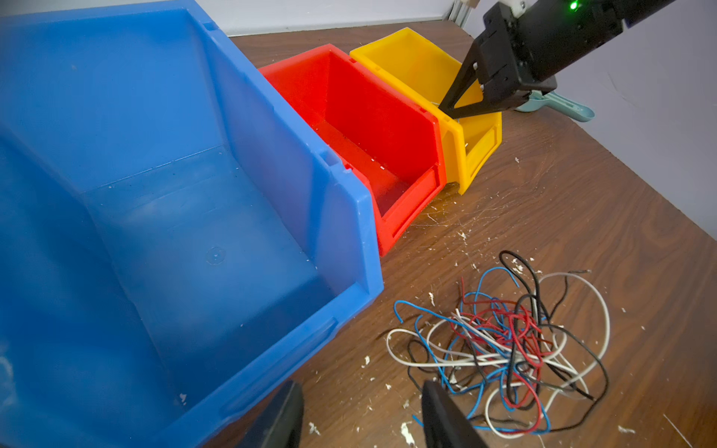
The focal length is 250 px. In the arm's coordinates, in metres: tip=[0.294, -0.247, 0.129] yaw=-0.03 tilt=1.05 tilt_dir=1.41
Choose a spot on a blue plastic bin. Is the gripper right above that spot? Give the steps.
Blue plastic bin: pixel (190, 251)
Spot straight below the gripper: (327, 400)
Error right in the picture ≈ -0.123 m
Error up in the picture ≈ 0.103 m
Picture right, in the arm's axes = (cos(yaw), sin(yaw)) = (cos(-0.03), sin(-0.03)) = (1.000, -0.030)
Picture up, in the arm's axes = (-sin(yaw), cos(yaw)) = (0.030, 1.000)
Move = error right × picture right + error up × picture up = -0.123 × (1.000, -0.030) + 0.103 × (0.030, 1.000) = (-0.120, 0.107) m
Goal = tip + move = (0.294, -0.247) + (-0.120, 0.107) = (0.174, -0.140) m
Distance to move = √((-0.120)² + 0.107²) = 0.161 m
Lined up (within 0.02 m)? 0.161 ≥ 0.02, so no
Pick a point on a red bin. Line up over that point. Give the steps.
Red bin: pixel (382, 134)
Spot straight below the gripper: (327, 400)
Error right in the picture ≈ 0.044 m
Error up in the picture ≈ 0.241 m
Picture right, in the arm's axes = (cos(yaw), sin(yaw)) = (cos(-0.03), sin(-0.03)) = (1.000, -0.030)
Picture up, in the arm's axes = (-sin(yaw), cos(yaw)) = (0.030, 1.000)
Move = error right × picture right + error up × picture up = 0.044 × (1.000, -0.030) + 0.241 × (0.030, 1.000) = (0.051, 0.240) m
Goal = tip + move = (0.294, -0.247) + (0.051, 0.240) = (0.345, -0.007) m
Distance to move = √(0.051² + 0.240²) = 0.245 m
Lined up before the move (within 0.02 m)? 0.245 ≥ 0.02, so no
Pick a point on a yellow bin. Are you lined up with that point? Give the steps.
Yellow bin: pixel (404, 58)
Spot straight below the gripper: (327, 400)
Error right in the picture ≈ 0.074 m
Error up in the picture ≈ 0.366 m
Picture right, in the arm's axes = (cos(yaw), sin(yaw)) = (cos(-0.03), sin(-0.03)) = (1.000, -0.030)
Picture up, in the arm's axes = (-sin(yaw), cos(yaw)) = (0.030, 1.000)
Move = error right × picture right + error up × picture up = 0.074 × (1.000, -0.030) + 0.366 × (0.030, 1.000) = (0.085, 0.364) m
Goal = tip + move = (0.294, -0.247) + (0.085, 0.364) = (0.379, 0.117) m
Distance to move = √(0.085² + 0.364²) = 0.374 m
Lined up (within 0.02 m)? 0.374 ≥ 0.02, so no
